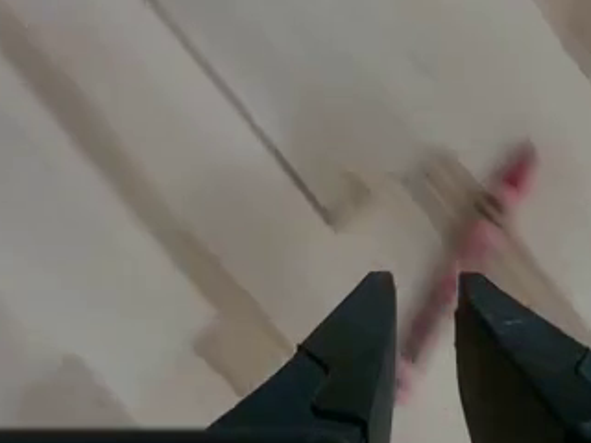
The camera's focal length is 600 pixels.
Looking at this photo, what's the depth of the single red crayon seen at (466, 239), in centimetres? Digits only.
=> 17.6
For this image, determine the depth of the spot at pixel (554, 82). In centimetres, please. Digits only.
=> 16.6
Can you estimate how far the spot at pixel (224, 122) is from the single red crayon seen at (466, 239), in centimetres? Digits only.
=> 8.0
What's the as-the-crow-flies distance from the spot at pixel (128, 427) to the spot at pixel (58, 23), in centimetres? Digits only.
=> 12.5
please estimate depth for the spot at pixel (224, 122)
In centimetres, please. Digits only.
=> 18.1
